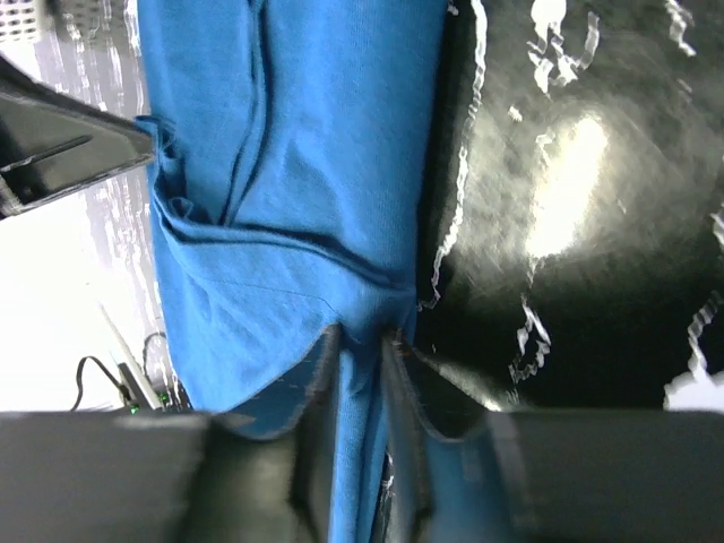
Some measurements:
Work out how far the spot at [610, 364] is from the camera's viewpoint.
roughly 9.9 cm
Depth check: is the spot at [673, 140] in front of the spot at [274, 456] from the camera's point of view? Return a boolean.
false
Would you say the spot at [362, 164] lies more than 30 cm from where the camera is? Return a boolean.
false
